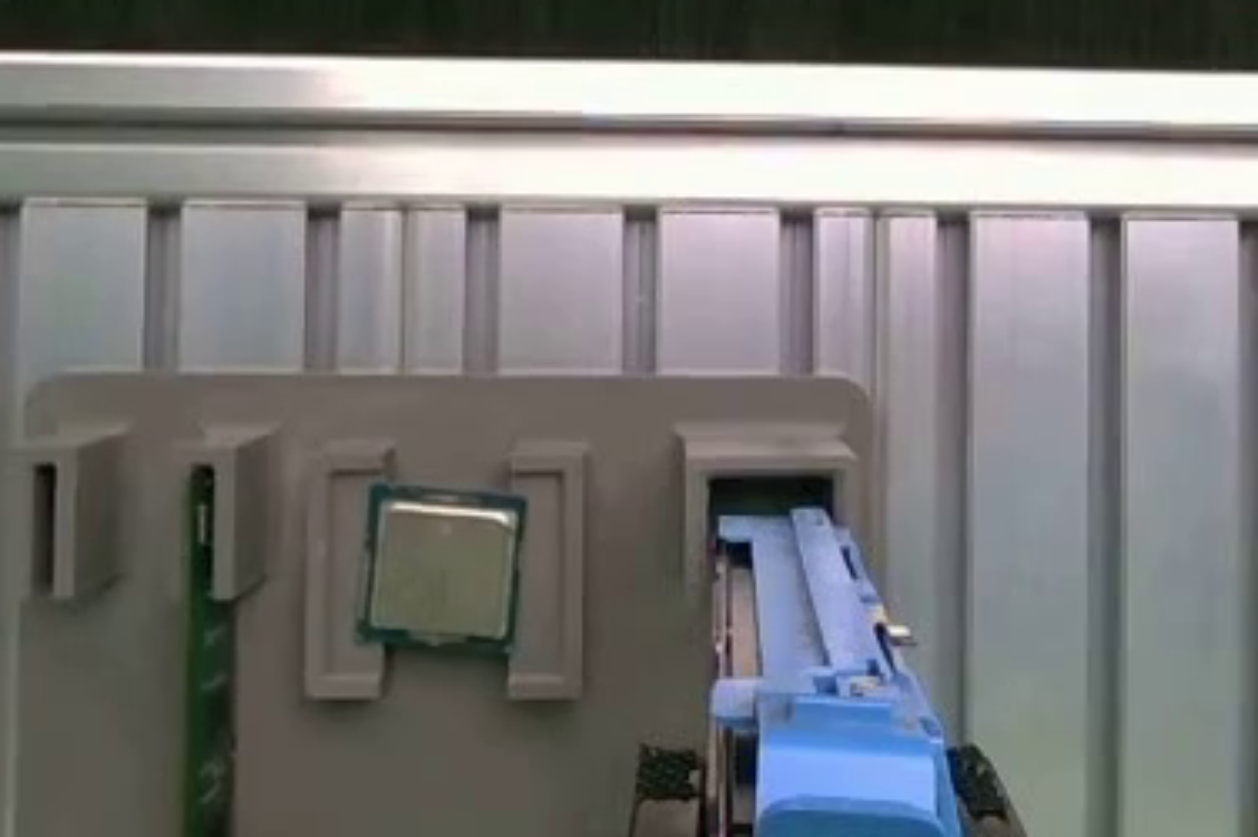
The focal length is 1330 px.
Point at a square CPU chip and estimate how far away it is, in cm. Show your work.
Pixel: (446, 567)
Edge pixels: (434, 648), (447, 491)
Size in pixels = √((447 - 434)² + (648 - 491)²) = 158 px
Actual size ≈ 3.7 cm
Depth = focal length · actual size / size in pixels = 1330 · 3.7 / 158 = 31.1 cm
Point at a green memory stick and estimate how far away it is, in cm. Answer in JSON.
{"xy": [202, 704], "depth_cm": 29.8}
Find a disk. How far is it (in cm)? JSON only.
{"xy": [828, 741], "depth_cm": 13.5}
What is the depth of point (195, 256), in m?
0.328
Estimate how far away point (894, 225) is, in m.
0.338
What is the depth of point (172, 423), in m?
0.319
